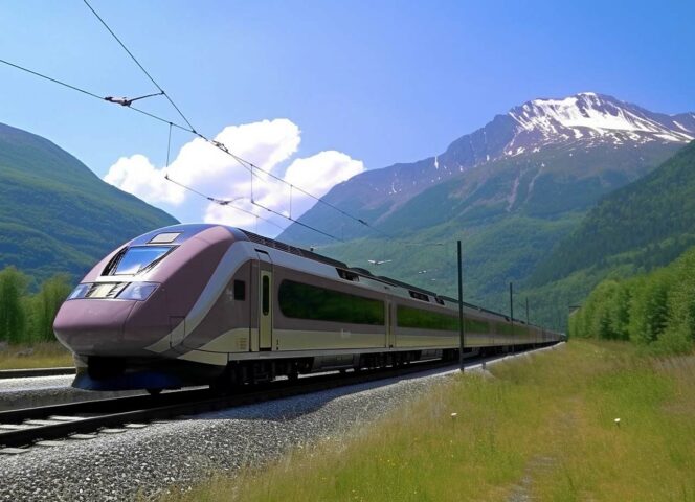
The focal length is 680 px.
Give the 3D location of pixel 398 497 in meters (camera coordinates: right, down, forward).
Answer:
(0.66, 3.22, 8.90)

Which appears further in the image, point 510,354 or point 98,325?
point 510,354

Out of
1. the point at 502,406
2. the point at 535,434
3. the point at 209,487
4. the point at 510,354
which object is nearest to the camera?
the point at 209,487

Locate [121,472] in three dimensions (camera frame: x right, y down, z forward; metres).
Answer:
(-2.77, 2.72, 8.37)

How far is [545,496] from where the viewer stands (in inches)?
395

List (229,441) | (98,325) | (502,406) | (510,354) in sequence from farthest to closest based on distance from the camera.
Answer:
(510,354) → (502,406) → (98,325) → (229,441)

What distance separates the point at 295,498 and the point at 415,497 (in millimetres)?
1684

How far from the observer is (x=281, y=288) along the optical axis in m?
18.9

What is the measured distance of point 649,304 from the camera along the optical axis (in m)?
73.8

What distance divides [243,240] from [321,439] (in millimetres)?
6423

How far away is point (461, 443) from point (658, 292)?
67028 mm

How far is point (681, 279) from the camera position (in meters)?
55.0

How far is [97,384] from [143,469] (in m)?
6.25

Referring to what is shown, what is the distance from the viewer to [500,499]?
10062 mm

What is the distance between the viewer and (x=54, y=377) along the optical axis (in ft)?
85.7

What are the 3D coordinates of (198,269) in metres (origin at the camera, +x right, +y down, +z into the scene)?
(-3.37, 0.41, 15.38)

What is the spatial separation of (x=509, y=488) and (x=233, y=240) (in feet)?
29.6

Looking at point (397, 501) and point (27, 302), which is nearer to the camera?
point (397, 501)

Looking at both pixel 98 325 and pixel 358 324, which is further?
pixel 358 324

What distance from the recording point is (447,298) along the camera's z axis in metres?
43.8

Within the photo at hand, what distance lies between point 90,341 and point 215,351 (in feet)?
9.03

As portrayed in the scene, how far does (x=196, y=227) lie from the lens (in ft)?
55.1

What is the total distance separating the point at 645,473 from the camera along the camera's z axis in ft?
37.0
